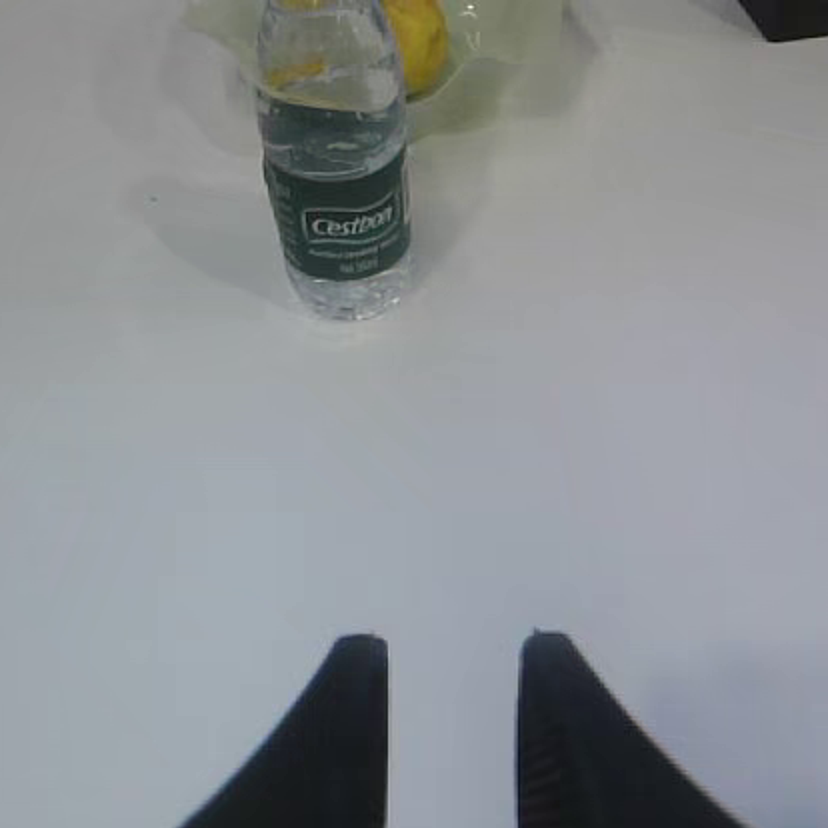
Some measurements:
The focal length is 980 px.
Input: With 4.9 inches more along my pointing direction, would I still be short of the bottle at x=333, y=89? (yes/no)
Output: yes
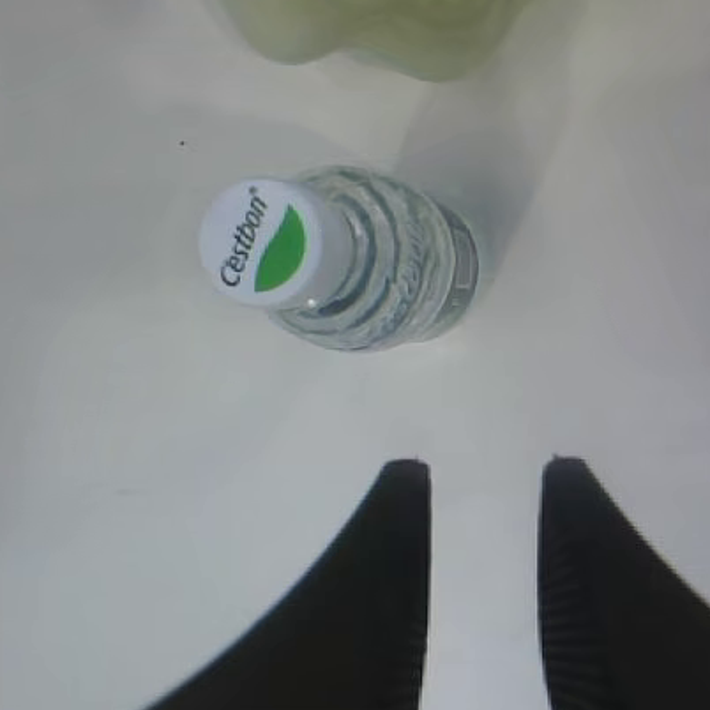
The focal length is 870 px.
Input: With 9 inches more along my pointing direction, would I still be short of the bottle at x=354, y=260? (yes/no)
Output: no
